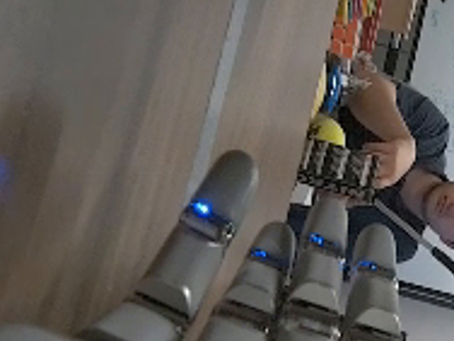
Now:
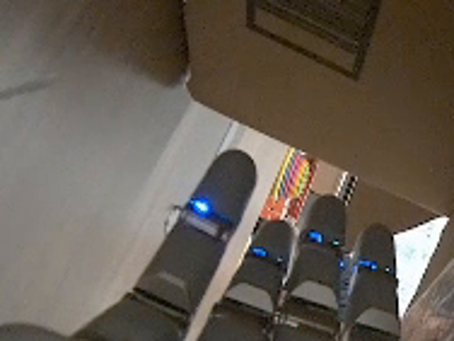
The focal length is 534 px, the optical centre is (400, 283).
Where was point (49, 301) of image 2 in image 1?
[53, 14]
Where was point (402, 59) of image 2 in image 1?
out of view
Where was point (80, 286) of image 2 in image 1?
[104, 13]
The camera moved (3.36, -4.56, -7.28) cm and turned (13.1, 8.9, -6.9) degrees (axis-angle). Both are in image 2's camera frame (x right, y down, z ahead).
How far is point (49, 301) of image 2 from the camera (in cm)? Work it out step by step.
In image 1: (53, 14)
Lens distortion: small, but non-square pixels can throw off triangulation
Depth by eye ~ 19.5 cm
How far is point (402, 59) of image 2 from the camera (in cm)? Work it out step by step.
In image 1: out of view, so can't triangulate
Depth by eye ~ 19.1 cm
